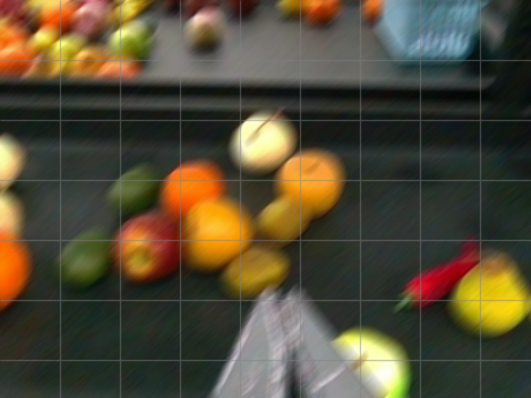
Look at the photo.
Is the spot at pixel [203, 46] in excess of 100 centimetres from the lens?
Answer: Yes
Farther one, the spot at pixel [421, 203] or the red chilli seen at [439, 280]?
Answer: The spot at pixel [421, 203]
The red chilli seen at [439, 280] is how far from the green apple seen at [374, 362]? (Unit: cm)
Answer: 19.0 centimetres
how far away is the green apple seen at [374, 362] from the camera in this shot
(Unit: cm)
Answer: 55.4 centimetres
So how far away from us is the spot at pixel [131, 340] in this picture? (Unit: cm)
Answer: 64.7 centimetres
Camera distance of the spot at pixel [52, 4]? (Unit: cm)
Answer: 143.4 centimetres
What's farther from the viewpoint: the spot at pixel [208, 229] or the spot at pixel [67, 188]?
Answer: The spot at pixel [67, 188]
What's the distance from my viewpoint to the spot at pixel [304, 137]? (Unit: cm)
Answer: 100.8 centimetres
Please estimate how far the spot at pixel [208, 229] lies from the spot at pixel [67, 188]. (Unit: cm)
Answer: 28.9 centimetres
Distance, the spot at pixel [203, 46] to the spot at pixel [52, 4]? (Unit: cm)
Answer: 38.6 centimetres
